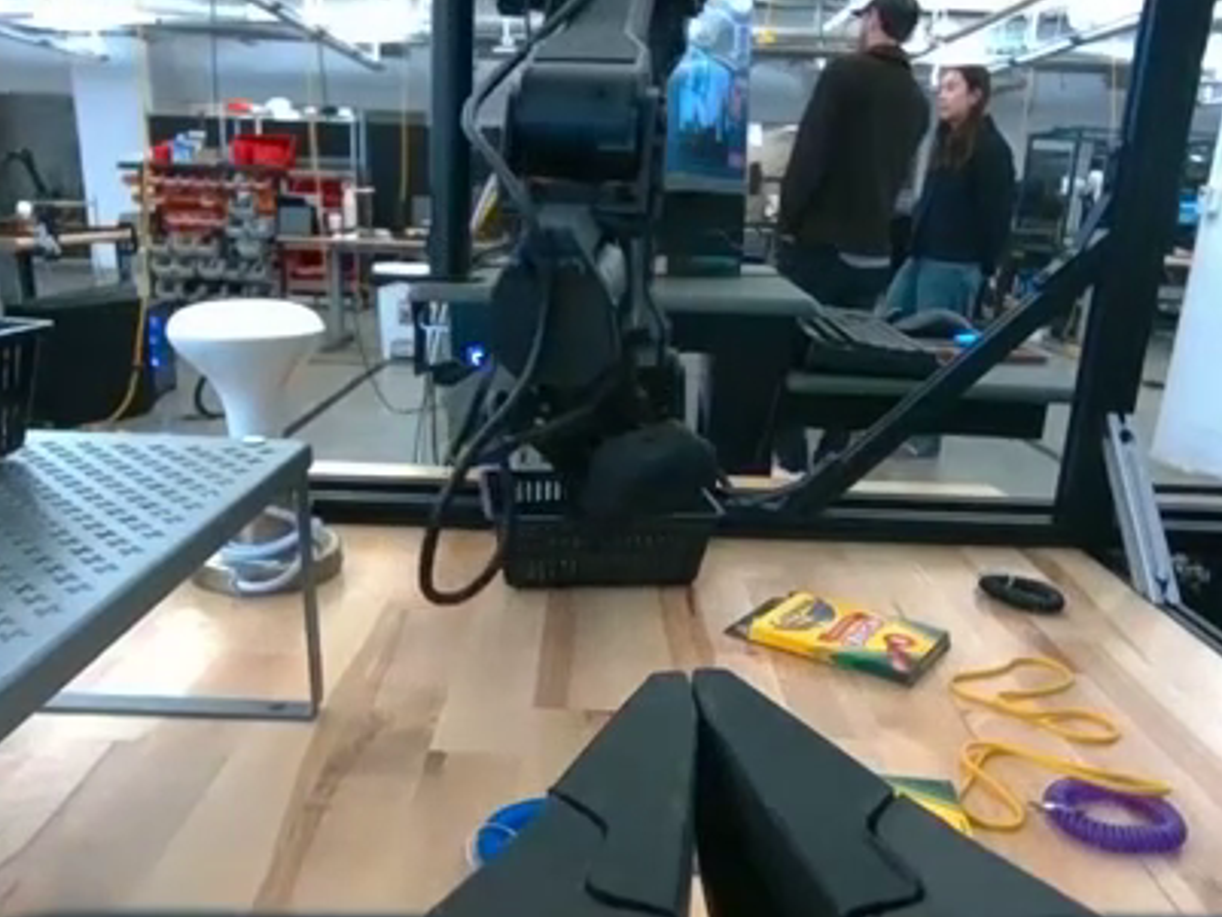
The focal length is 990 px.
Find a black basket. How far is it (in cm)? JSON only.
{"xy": [571, 552], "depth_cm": 65.1}
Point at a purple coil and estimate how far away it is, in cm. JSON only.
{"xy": [1153, 839], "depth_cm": 40.4}
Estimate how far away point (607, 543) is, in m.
0.651
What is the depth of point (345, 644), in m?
0.575
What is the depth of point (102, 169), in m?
3.870
